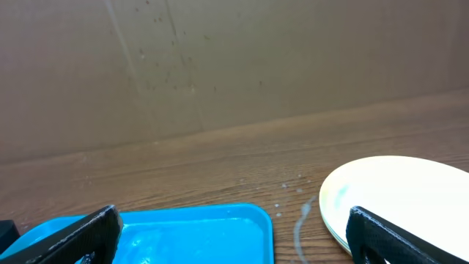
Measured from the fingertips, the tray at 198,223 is 27.5 cm away.
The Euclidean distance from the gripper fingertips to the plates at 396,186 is 31.5 cm.
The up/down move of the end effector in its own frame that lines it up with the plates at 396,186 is 12.8 cm down.
